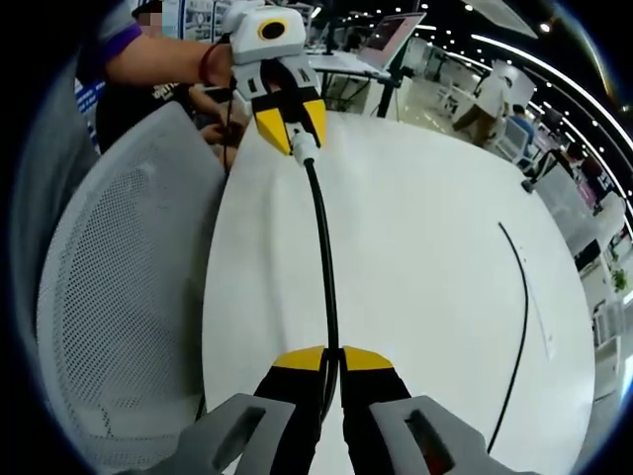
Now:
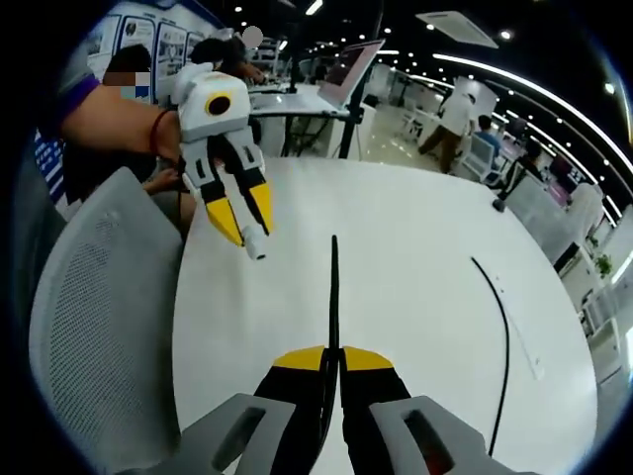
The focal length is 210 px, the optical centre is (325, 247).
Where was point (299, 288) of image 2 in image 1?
[340, 220]
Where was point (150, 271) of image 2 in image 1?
[192, 198]
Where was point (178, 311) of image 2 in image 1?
[217, 235]
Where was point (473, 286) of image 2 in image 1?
[498, 249]
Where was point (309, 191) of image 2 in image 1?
[349, 141]
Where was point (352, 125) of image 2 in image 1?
[391, 88]
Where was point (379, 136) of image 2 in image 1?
[413, 107]
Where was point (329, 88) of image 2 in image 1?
[369, 53]
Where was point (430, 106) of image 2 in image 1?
[467, 85]
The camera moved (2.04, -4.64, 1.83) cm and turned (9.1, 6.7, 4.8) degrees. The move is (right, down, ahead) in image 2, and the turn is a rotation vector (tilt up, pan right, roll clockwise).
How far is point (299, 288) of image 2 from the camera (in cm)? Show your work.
Match in image 1: (340, 220)
Lens distortion: small
With the camera's turn undone = (340, 220) rotated by (-9.1, -6.7, -4.8) degrees = (314, 253)
Shift in y = 253 − 288 = -35 px
Pixels from centre = 253 − 247 = 6 px
Depth = (focal length × move down − pixels from centre × move ahead) / shift = (210 × (-4.64) − 6 × 1.83) / (-35) = (-974.4 − 10.98) / (-35) = -985.38 / (-35) = 28.2 cm
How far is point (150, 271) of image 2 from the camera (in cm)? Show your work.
Match in image 1: (192, 198)
Lens distortion: too large to triangulate
Estimated depth ≈ 21.1 cm
